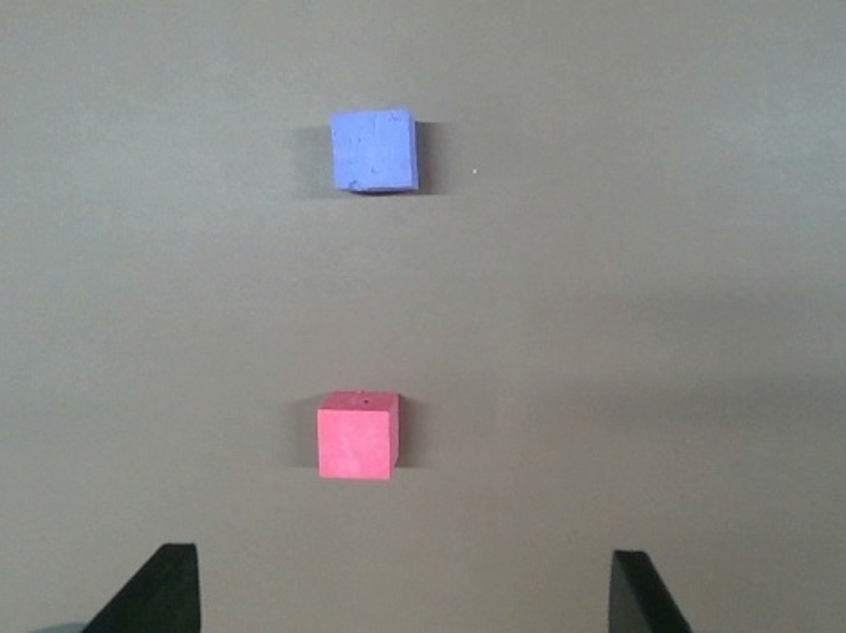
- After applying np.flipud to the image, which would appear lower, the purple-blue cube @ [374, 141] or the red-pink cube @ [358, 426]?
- The purple-blue cube.
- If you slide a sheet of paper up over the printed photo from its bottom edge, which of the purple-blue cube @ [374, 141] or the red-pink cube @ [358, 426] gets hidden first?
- The red-pink cube.
